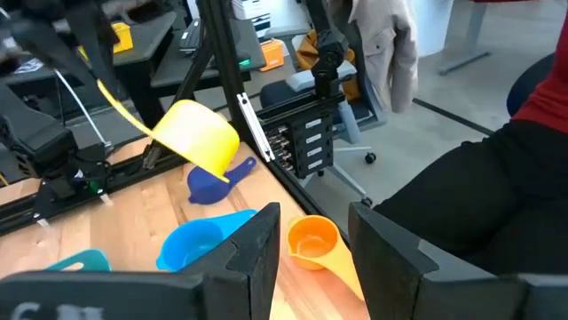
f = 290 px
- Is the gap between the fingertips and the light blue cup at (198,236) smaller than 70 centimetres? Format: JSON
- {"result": true}
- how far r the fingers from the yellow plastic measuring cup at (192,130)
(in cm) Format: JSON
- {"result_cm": 17.6}
